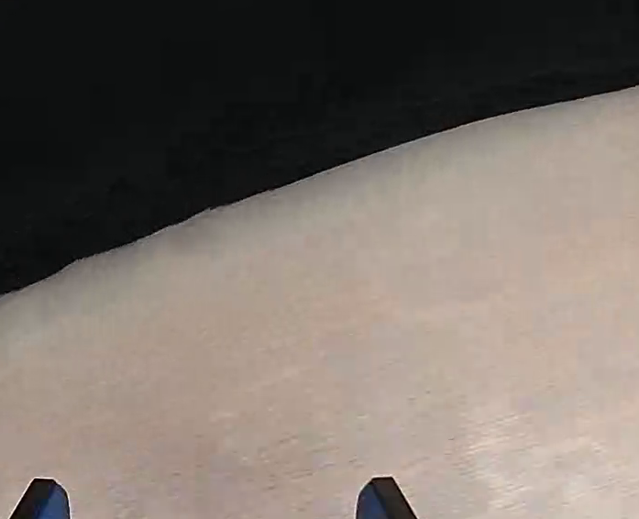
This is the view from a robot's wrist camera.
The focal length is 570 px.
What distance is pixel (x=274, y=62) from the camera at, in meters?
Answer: 0.178 m
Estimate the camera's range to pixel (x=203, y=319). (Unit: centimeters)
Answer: 15.9 cm
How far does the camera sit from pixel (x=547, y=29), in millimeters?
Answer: 181 mm
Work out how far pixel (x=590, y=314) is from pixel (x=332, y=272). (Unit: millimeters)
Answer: 81 mm
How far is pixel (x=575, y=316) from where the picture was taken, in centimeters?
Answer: 15.7 cm
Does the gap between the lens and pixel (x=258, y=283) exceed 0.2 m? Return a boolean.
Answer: false
